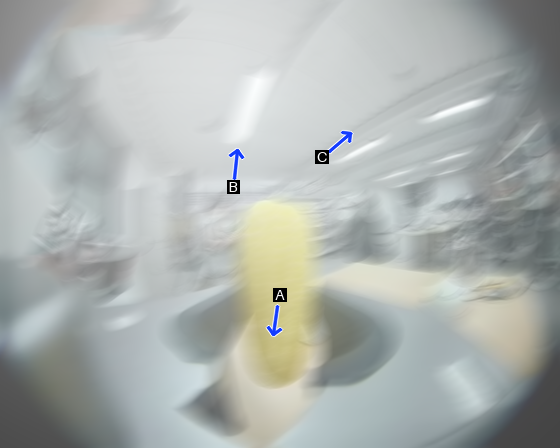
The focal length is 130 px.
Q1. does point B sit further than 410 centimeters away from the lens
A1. No

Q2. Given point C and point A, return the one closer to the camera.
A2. Point A

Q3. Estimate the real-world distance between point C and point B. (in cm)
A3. 242 centimeters

